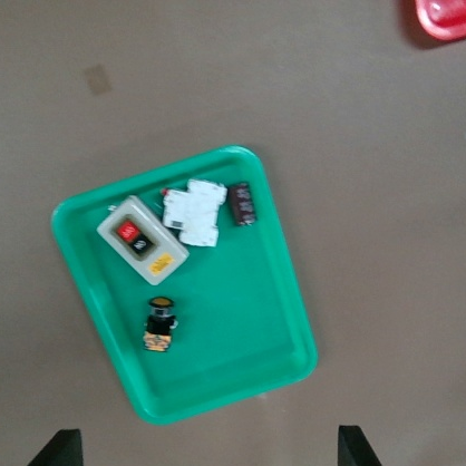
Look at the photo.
Tell me the distance from the viewpoint to the red tray at [445, 19]. Give it in m. Reply in plain English.
Roughly 0.509m from the viewpoint.
Does the green tray at [242, 340] measure less than 0.5m from side to side? Yes or no?
Yes
From where this photo was taken, how far away is the green tray at [242, 340]? Give it in m. Reply in plain English.
0.601m or so.
